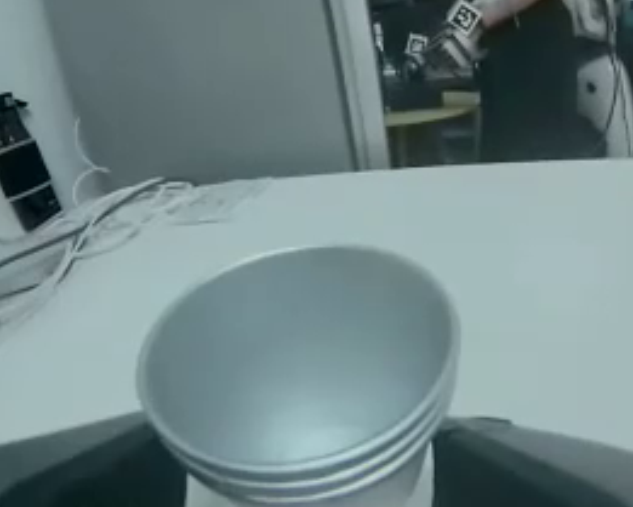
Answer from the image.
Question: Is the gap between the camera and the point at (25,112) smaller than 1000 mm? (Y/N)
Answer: Y.

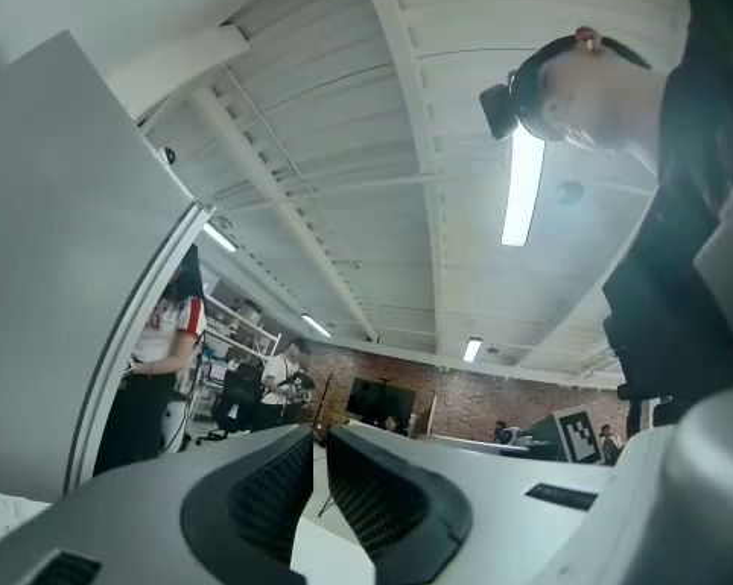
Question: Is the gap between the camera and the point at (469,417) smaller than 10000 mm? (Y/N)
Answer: Y.

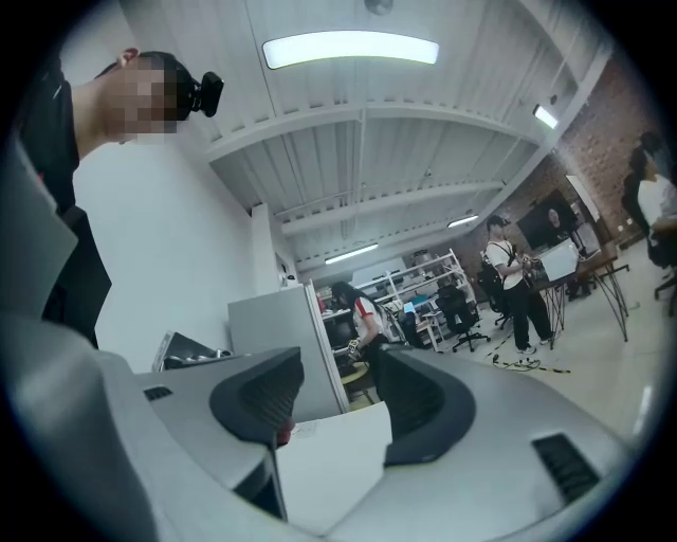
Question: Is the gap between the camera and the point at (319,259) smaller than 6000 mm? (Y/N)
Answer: Y.

